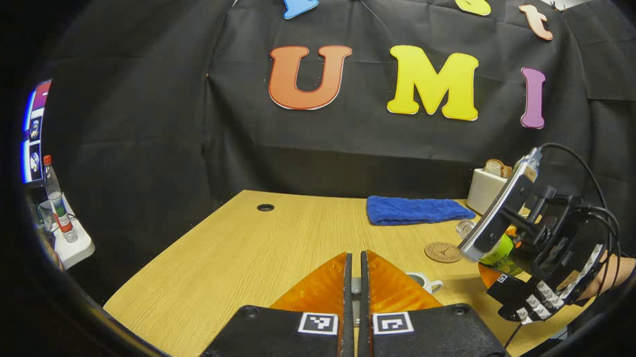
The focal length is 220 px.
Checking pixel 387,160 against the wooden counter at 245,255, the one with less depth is the wooden counter at 245,255.
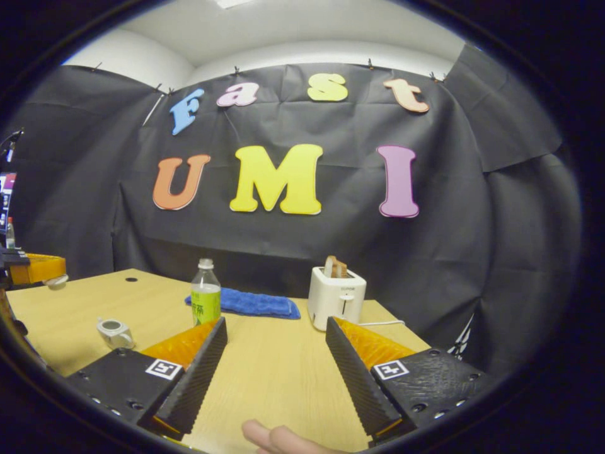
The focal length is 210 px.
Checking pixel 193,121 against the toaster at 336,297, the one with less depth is the toaster at 336,297.
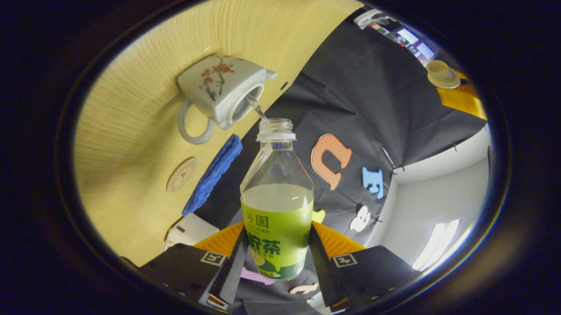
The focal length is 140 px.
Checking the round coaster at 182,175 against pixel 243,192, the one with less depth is pixel 243,192.
